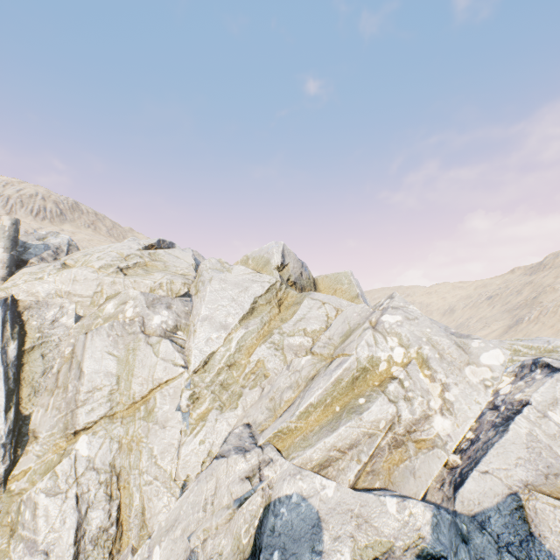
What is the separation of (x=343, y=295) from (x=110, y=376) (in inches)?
627

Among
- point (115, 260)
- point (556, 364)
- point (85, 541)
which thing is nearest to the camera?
point (556, 364)

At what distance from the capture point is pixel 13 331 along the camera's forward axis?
55.8ft

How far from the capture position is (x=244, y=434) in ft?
34.1

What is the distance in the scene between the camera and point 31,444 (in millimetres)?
14133

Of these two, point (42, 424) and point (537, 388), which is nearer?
point (537, 388)

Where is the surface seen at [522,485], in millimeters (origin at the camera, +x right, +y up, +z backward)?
(5440, -4597, -6273)

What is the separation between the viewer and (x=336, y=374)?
9328 mm

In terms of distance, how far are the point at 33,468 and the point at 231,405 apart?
10.1 meters

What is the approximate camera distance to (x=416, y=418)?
798cm

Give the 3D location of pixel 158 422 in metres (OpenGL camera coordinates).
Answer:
(-5.44, -6.38, -12.56)

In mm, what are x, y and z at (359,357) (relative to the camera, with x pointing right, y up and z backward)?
(2669, -2610, -9438)

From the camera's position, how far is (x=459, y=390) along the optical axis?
26.0 ft

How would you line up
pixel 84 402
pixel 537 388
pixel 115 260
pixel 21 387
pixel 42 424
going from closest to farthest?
pixel 537 388 < pixel 84 402 < pixel 42 424 < pixel 21 387 < pixel 115 260

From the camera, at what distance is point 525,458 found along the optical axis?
21.6ft

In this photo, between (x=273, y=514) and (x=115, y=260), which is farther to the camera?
(x=115, y=260)

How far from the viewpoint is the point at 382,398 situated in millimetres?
8242

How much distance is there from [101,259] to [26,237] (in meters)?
7.65

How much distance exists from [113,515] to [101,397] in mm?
4965

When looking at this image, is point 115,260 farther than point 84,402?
Yes

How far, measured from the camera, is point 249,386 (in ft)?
43.0

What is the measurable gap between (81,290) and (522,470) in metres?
23.3

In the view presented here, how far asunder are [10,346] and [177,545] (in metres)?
15.8
